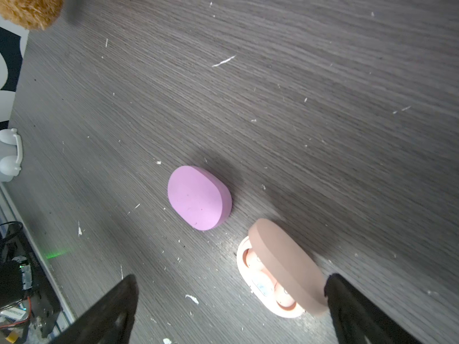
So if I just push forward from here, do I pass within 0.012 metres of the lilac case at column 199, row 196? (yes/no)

no

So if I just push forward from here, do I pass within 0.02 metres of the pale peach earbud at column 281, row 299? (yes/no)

no

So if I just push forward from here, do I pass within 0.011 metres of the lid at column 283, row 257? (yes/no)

no

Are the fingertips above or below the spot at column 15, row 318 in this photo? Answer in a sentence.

The fingertips appear above the spot at column 15, row 318 in the photo.

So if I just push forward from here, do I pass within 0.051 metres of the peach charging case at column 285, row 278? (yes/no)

yes

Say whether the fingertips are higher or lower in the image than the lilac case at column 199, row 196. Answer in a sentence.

In the image, the fingertips appear lower than the lilac case at column 199, row 196.

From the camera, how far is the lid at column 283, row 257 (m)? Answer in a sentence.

The depth of the lid at column 283, row 257 is 0.105 metres.

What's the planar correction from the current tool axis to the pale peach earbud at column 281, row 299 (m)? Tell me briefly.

It's 0.034 metres to the right and 0.044 metres down.

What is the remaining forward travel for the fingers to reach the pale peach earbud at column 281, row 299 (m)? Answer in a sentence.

Ignoring sideways offset, the pale peach earbud at column 281, row 299 is ahead of the fingertips along the gripper's pointing direction by 0.020 metres.

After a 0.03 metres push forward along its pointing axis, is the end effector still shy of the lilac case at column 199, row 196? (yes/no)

yes

